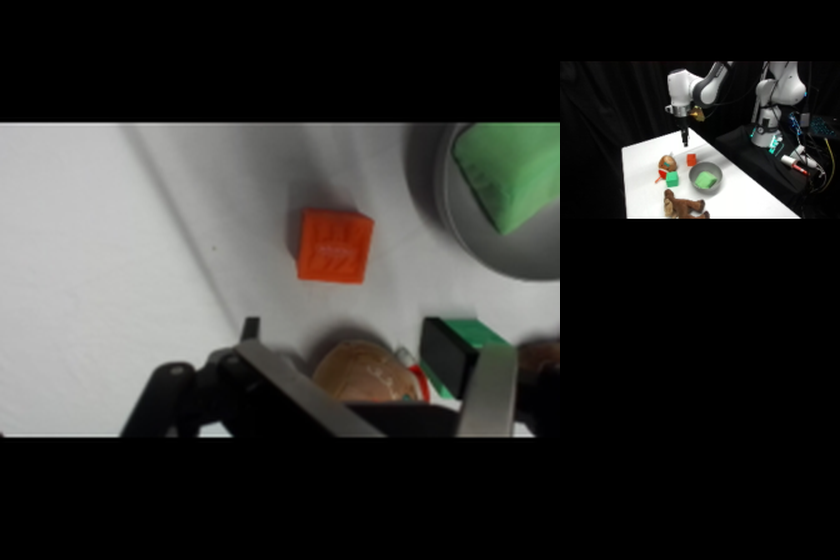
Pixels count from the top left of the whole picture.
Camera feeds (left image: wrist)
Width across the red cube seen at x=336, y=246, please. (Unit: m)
0.058
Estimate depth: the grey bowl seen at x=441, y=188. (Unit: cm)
23.1
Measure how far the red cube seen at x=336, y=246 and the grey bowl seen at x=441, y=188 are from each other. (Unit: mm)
89
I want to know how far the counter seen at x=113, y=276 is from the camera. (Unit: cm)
31.5
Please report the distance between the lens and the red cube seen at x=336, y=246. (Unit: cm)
24.7
